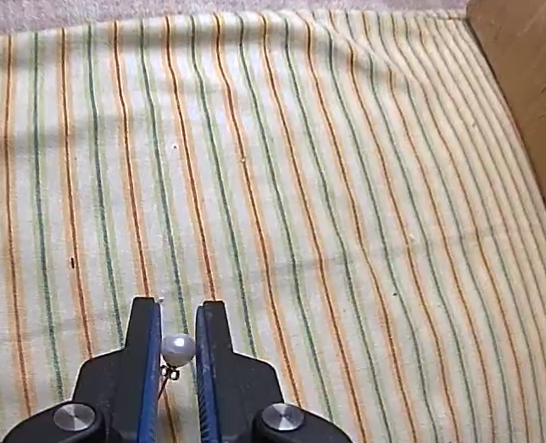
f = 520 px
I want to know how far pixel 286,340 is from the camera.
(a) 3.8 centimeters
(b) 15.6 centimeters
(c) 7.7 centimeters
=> b
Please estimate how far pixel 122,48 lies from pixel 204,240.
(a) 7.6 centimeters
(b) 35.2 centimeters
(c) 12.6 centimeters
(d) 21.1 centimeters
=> a
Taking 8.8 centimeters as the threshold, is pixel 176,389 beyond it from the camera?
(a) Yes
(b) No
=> a
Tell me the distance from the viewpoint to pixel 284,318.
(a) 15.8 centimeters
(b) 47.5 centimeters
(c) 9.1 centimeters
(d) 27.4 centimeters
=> a
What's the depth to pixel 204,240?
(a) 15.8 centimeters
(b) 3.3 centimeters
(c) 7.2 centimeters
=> a
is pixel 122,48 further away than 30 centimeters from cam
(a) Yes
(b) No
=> b
